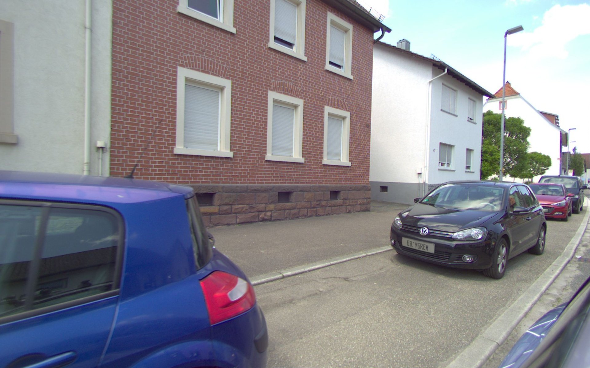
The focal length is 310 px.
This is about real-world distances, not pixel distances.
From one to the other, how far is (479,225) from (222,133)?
18.8ft

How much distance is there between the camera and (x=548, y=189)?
14.5 metres

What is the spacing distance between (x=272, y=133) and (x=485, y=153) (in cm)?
1819

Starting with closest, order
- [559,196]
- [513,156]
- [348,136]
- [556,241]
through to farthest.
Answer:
[556,241] < [348,136] < [559,196] < [513,156]

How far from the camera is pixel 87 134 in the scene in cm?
553

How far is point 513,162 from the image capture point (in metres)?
21.9

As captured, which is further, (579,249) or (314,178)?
(314,178)

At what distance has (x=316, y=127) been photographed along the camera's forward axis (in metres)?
9.66

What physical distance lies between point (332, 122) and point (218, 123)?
433 centimetres

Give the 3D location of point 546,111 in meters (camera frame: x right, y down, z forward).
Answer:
(35.24, -9.15, 42.07)

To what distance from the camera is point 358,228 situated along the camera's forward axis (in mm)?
7824

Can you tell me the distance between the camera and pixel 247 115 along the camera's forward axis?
7.93 metres

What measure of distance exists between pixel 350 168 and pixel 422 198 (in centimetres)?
485

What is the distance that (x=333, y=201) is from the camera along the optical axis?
33.6ft

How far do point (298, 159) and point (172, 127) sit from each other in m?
3.75

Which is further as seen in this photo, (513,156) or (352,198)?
(513,156)

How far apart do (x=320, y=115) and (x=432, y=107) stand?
8.19m

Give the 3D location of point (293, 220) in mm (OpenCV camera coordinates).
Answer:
(67, 1097, 8793)

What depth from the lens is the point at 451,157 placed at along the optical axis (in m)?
17.3

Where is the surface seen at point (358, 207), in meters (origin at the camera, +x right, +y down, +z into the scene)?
(2.49, 0.95, 11.18)

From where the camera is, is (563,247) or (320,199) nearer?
(563,247)

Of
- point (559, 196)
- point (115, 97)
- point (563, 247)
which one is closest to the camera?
point (115, 97)

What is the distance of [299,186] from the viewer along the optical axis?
9.15m
